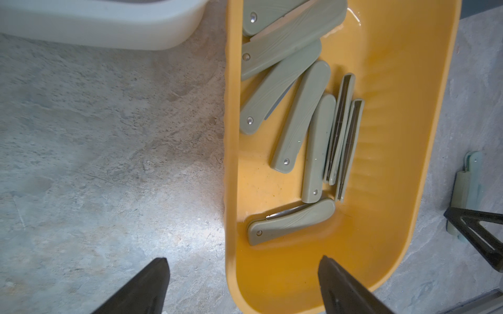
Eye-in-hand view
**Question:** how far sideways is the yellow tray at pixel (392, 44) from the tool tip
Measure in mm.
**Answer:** right by 131 millimeters

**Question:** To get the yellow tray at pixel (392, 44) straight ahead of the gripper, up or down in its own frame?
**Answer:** up

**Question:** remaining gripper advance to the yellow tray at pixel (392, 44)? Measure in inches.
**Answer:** around 4.8 inches

